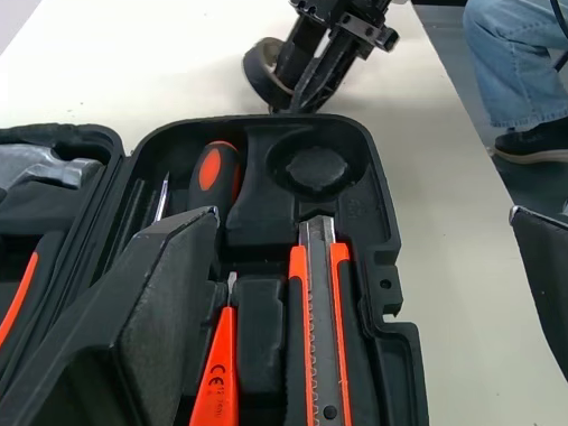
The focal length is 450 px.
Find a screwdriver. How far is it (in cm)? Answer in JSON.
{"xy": [214, 186], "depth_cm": 23.8}
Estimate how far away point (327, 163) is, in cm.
26.0
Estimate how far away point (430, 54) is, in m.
0.39
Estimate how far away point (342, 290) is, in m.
0.20
